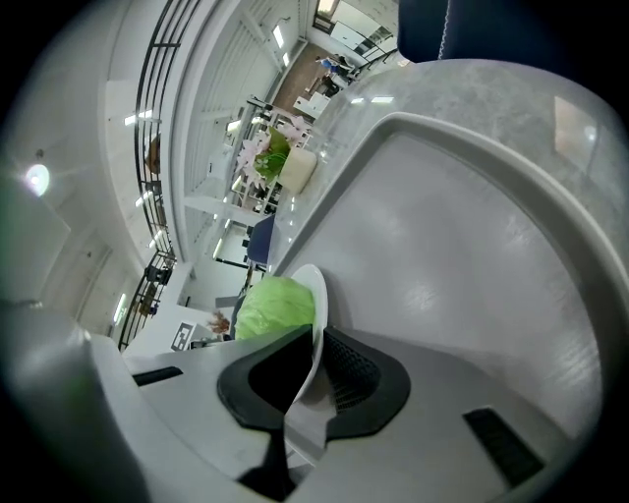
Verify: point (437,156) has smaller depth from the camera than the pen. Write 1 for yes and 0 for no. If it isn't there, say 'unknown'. unknown
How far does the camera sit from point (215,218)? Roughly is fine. approx. 3983 mm
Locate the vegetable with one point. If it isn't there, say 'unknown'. (276,307)
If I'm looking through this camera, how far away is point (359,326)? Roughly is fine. approx. 103 mm
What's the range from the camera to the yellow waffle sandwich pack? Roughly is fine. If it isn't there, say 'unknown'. unknown
